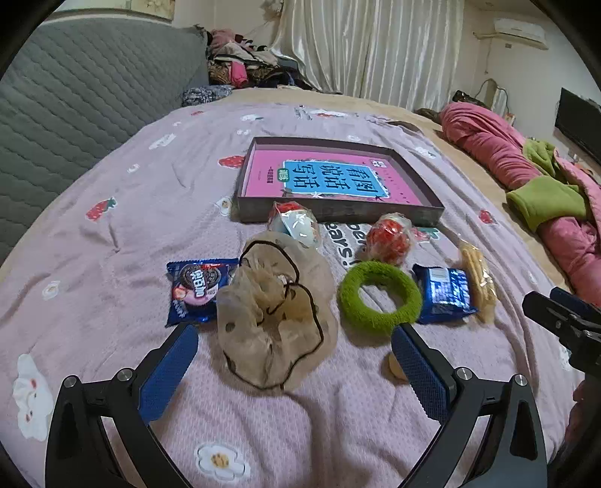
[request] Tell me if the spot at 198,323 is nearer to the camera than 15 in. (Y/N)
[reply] Y
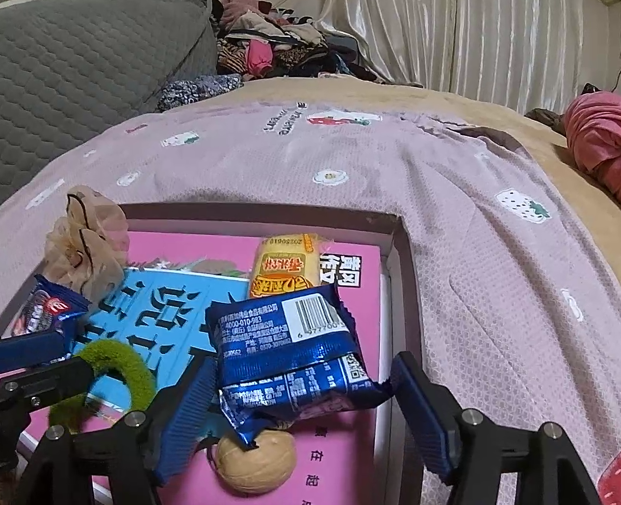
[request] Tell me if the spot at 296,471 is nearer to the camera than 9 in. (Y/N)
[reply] Y
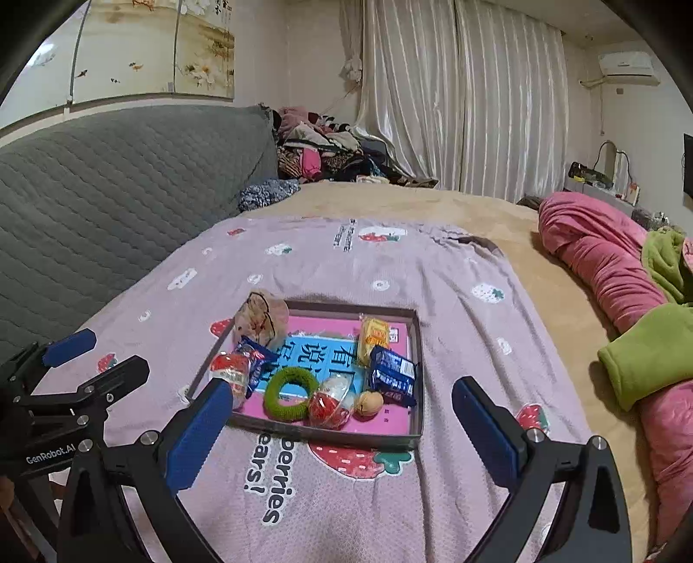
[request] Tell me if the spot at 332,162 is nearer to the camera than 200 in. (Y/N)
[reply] Y
